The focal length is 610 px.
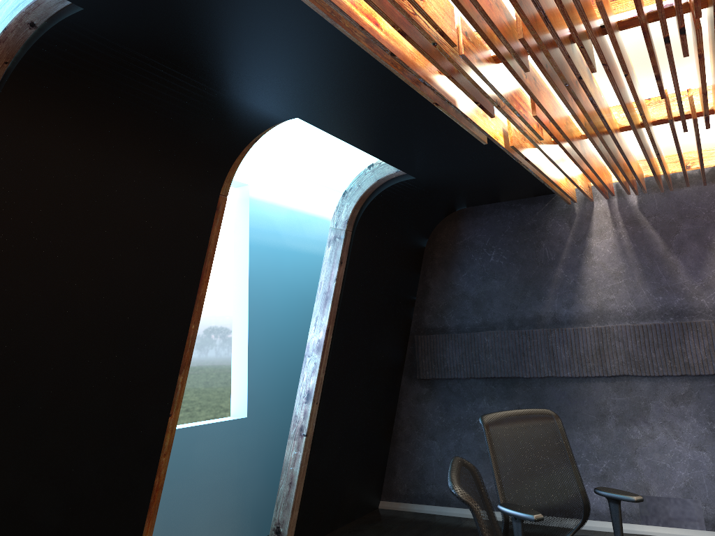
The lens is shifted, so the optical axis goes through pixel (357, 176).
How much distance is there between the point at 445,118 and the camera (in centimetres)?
399

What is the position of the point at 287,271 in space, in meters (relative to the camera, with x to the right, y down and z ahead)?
(-0.75, 1.02, 6.58)

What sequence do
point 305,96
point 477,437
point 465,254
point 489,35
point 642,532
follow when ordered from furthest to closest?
point 465,254 → point 477,437 → point 642,532 → point 305,96 → point 489,35

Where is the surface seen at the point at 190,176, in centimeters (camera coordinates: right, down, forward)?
(-105, 0, 383)

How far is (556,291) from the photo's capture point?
6.03m

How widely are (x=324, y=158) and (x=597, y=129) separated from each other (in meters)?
3.14

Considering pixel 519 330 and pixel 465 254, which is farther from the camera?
pixel 465 254

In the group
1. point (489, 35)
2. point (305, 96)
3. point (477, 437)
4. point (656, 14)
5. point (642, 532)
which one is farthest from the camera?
point (477, 437)

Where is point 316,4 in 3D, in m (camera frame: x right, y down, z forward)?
(-0.16, -0.68, 2.43)

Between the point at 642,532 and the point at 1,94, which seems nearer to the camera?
the point at 1,94

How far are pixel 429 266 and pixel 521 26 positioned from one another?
4.36 m

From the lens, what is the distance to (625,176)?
5096 millimetres

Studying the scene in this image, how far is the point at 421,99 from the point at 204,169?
4.74 ft

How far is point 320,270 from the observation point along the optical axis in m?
7.13

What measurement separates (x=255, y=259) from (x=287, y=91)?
3057 mm

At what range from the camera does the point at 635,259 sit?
573 cm

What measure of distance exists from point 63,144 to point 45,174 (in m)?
0.18

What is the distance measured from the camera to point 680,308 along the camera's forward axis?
5.46m

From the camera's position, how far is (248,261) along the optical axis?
6.07 metres

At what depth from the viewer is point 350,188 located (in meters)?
5.55

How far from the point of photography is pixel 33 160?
2992 mm

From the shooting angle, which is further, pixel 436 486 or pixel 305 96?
pixel 436 486

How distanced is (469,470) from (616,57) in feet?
10.9
